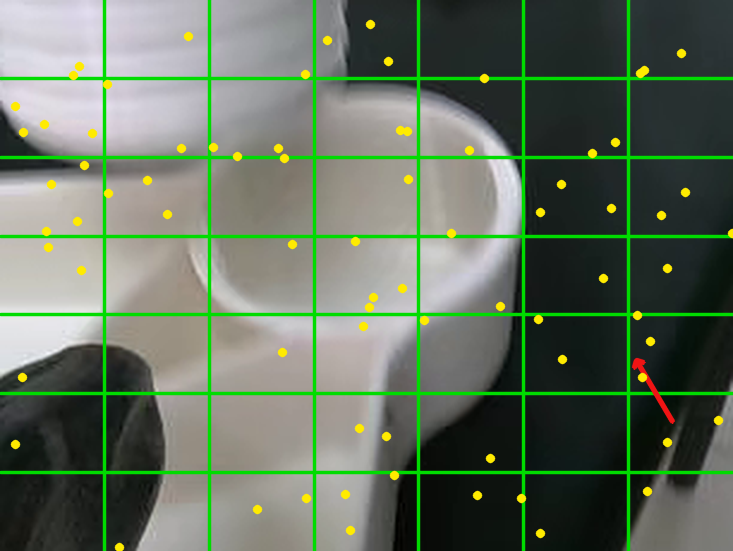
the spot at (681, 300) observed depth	17.9 cm
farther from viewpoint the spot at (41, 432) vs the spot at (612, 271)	the spot at (612, 271)
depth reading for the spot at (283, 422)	13.6 cm
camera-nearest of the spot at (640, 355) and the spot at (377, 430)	the spot at (377, 430)
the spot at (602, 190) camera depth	20.1 cm
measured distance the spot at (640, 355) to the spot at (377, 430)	6.4 cm
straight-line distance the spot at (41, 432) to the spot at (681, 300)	13.4 cm
